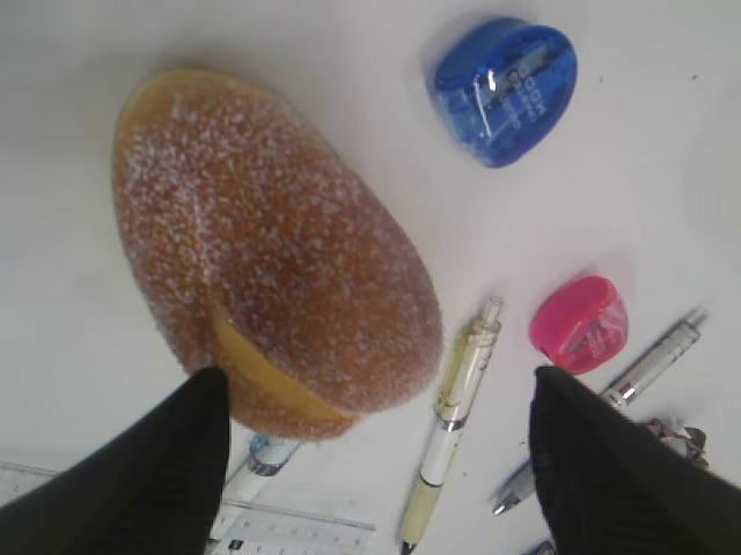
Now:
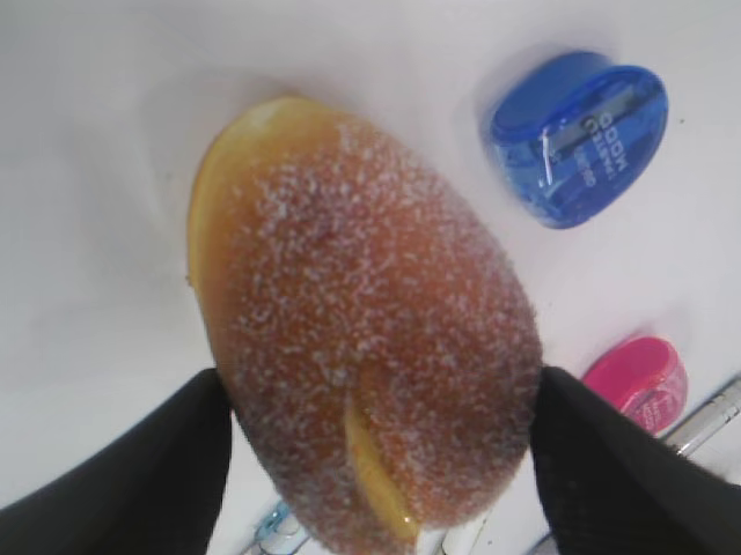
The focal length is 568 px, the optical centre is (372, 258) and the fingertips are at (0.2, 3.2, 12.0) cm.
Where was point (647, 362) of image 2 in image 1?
[589, 296]
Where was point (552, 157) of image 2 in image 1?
[487, 105]
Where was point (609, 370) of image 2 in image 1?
[557, 306]
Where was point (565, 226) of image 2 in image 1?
[499, 165]
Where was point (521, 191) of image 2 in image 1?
[463, 135]
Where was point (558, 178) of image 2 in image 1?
[492, 122]
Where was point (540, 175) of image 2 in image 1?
[474, 117]
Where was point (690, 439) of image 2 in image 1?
[642, 378]
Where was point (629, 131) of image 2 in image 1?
[546, 82]
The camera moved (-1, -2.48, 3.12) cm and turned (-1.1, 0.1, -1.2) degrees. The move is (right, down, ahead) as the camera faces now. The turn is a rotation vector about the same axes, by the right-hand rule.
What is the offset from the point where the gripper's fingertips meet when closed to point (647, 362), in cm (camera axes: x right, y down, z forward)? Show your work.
In image 1: (589, 296)
Lens distortion: small
Without the rotation = (589, 296) rotated by (1.1, -0.1, 1.2) degrees = (587, 290)
Disparity in y = 290 - 362 = -72 px
Pixels from centre = 290 - 258 = 32 px
Depth = (focal length * move down - pixels from centre * move ahead) / disparity = (568 * (-2.48) - 32 * 3.12) / (-72) = (-1408.64 - 99.84) / (-72) = -1508.48 / (-72) = 21.0 cm
Right of the camera = (x - centre x) * depth / focal length = (647 - 372) * 21.0 / 568 = 10.2 cm
Down from the camera = (y - centre y) * depth / focal length = (362 - 258) * 21.0 / 568 = 3.8 cm
Offset = (right, down, depth) - fingertips = (10.2, 3.8, 21.0) - (0.2, 3.2, 12.0) = (10.0, 0.6, 9.0) cm
Would the fingertips close on that exact spot? no
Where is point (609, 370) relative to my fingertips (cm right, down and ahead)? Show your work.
In image 1: (557, 306)
Lens distortion: small
Without the rotation = (557, 306) rotated by (1.1, -0.1, 1.2) degrees = (555, 299)
Disparity in y = 299 - 370 = -71 px
Pixels from centre = 299 - 258 = 41 px
Depth = (focal length * move down - pixels from centre * move ahead) / disparity = (568 * (-2.48) - 41 * 3.12) / (-71) = (-1408.64 - 127.92) / (-71) = -1536.56 / (-71) = 21.6 cm
Right of the camera = (x - centre x) * depth / focal length = (609 - 372) * 21.6 / 568 = 9.0 cm
Down from the camera = (y - centre y) * depth / focal length = (370 - 258) * 21.6 / 568 = 4.3 cm
Offset = (right, down, depth) - fingertips = (9.0, 4.3, 21.6) - (0.2, 3.2, 12.0) = (8.8, 1.1, 9.6) cm
Would the fingertips close on that exact spot? no
